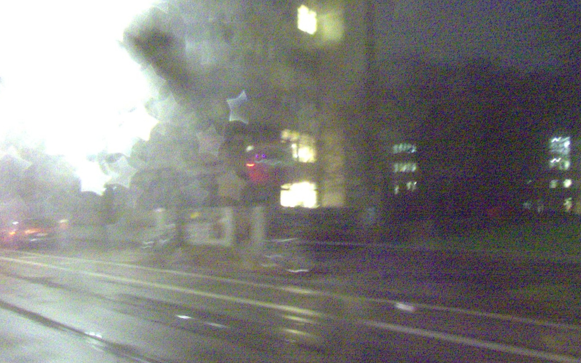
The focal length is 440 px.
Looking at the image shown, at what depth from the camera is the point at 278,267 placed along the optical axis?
11467 millimetres

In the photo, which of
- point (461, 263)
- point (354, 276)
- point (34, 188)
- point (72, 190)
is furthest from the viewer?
point (34, 188)

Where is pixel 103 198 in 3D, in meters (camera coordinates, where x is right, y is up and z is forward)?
(-19.42, -1.73, 44.48)

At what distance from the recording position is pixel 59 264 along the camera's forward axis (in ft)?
45.2

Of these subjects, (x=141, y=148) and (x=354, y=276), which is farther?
(x=141, y=148)

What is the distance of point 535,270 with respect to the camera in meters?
10.9

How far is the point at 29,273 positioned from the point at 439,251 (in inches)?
496

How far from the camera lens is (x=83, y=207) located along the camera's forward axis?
4684cm

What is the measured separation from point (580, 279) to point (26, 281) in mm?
12267

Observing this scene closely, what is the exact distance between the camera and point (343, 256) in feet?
47.5

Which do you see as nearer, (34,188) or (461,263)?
(461,263)

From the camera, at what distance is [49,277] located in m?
10.7

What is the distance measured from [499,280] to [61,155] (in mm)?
51774

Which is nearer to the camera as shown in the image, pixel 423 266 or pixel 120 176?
pixel 423 266

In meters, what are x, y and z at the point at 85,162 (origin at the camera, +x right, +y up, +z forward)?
(-22.65, 2.01, 47.49)

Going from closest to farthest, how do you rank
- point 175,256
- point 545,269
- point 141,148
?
point 545,269
point 175,256
point 141,148

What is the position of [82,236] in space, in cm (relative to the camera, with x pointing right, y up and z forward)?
(-1338, -343, 2731)

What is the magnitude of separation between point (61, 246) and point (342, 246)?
634 inches

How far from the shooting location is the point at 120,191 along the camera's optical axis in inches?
1672

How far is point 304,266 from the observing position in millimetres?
12026

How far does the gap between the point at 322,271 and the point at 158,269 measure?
5.23 meters

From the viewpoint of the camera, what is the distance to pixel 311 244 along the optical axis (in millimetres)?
16788

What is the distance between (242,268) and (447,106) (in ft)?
31.2
